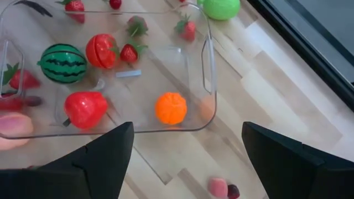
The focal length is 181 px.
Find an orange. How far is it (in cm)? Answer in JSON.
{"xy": [170, 108], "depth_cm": 27.8}
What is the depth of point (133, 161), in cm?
29.5
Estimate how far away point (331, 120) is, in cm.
34.4
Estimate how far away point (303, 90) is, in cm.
35.0
